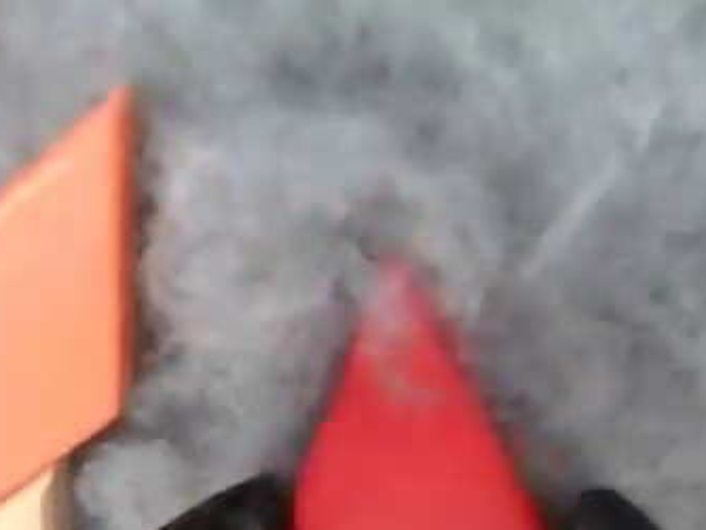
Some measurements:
Say the depth of pixel 22,77. Answer in m.

0.097 meters

Say the depth of pixel 309,503. Answer in m.

0.109 meters

Say the depth of pixel 206,292. Answer in m.

0.107 meters

Say the depth of pixel 493,366. Answer in m.

0.110 meters

Say the depth of pixel 212,98. Answer in m.

0.098 meters

Say the depth of pixel 106,216. Answer in m.

0.096 meters

